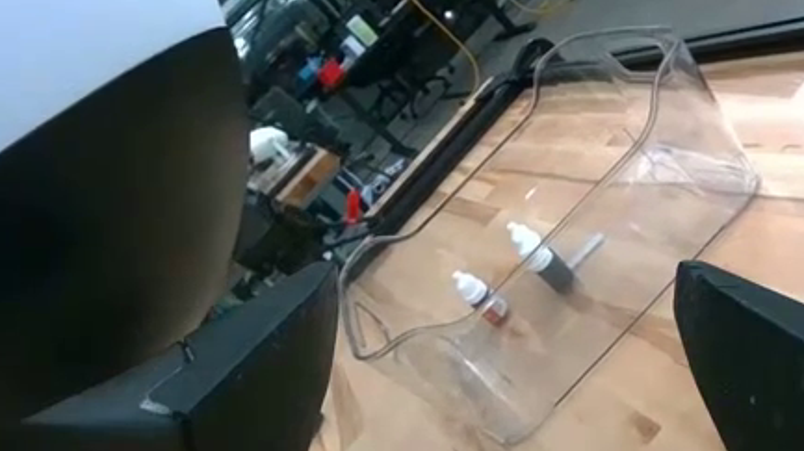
What is the projected distance from the fingertips to the white cap at x=472, y=288 along the approach direction? Tell me briefly.
=> The white cap at x=472, y=288: 29.7 cm.
Compute the lateral displacement of the white cap at x=472, y=288 from the center of the fingertips. Tell me briefly.
=> It comes to 0.5 cm left.
